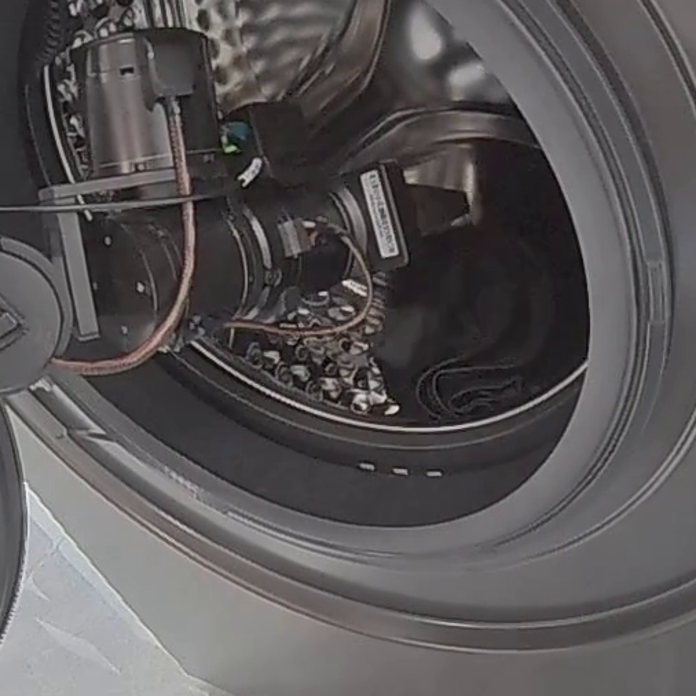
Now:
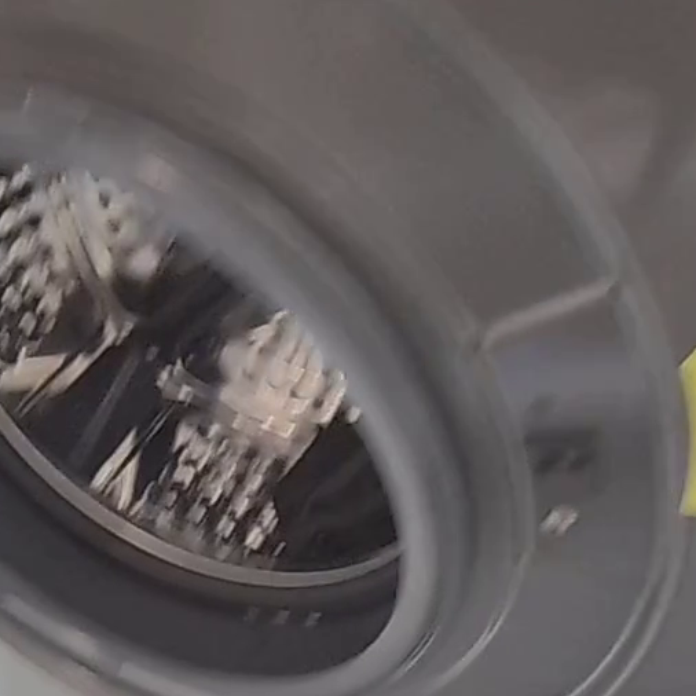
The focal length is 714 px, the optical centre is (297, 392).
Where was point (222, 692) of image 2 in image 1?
[335, 544]
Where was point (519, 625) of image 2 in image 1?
[695, 467]
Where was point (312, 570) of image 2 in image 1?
[441, 420]
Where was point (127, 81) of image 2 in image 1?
out of view
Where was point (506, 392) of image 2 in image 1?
out of view
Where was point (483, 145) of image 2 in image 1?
out of view
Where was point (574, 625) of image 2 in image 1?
out of view
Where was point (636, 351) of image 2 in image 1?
out of view
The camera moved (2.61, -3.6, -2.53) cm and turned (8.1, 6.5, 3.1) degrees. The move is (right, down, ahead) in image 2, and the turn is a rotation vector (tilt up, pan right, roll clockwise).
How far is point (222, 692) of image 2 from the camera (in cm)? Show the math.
Match in image 1: (335, 544)
Lens distortion: too large to triangulate
Depth ≈ 37.4 cm
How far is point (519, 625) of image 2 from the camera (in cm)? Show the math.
Match in image 1: (695, 467)
Lens distortion: too large to triangulate
Depth ≈ 24.9 cm
